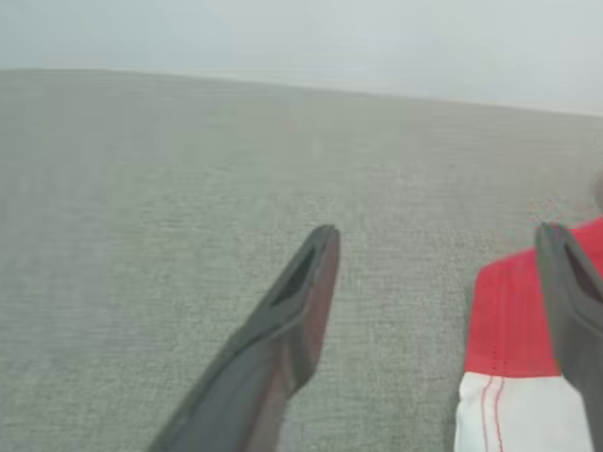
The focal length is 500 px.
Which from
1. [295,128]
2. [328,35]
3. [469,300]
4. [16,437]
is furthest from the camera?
[328,35]

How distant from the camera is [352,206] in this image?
0.30 metres

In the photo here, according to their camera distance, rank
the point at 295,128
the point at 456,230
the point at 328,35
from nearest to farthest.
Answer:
the point at 456,230, the point at 295,128, the point at 328,35

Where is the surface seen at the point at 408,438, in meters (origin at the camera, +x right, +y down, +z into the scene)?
(0.042, 0.084, 0.191)

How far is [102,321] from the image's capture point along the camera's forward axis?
239 mm

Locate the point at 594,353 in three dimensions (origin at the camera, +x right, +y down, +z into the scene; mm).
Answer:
(46, 20, 70)

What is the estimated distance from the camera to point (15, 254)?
274 millimetres

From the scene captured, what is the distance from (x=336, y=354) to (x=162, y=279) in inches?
3.65

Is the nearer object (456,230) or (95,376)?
(95,376)

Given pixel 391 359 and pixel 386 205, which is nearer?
pixel 391 359

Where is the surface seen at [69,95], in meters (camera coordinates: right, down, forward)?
(-0.173, -0.100, 0.428)

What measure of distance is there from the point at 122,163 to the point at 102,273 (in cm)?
9.9

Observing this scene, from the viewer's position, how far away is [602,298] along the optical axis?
7.7 cm

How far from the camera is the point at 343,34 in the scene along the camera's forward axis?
1.971ft

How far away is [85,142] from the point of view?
36.1 cm

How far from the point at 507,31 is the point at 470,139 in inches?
11.73

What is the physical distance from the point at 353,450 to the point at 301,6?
0.52 meters

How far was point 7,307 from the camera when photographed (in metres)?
0.25

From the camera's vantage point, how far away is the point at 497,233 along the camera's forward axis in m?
0.28

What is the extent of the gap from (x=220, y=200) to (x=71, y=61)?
44.4 cm

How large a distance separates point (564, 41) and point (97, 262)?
1.933 feet

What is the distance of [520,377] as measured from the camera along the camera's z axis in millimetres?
192

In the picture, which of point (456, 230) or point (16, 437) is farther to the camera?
point (456, 230)
